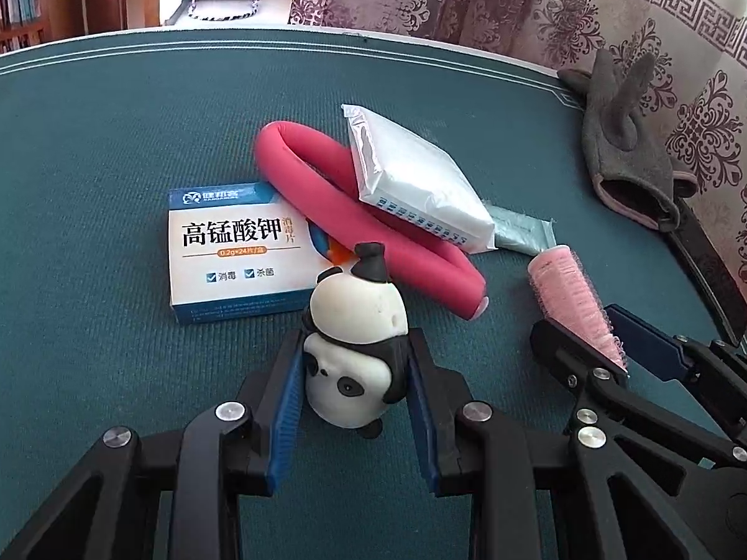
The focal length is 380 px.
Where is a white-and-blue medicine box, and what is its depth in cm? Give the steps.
Pixel: (237, 251)
Opposite edges: (168, 257), (332, 243)
Apparent size = √((332 − 168)² + (257 − 243)²) = 165 px
Real size ≈ 6.2 cm
Distance = focal length × real size / apparent size = 380 × 6.2 / 165 = 14.3 cm
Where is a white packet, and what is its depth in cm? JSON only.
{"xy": [411, 183], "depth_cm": 12.3}
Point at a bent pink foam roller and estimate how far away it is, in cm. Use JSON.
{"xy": [380, 226], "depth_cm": 13.8}
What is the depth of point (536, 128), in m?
0.28
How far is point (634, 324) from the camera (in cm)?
14.0
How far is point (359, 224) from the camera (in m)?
0.14
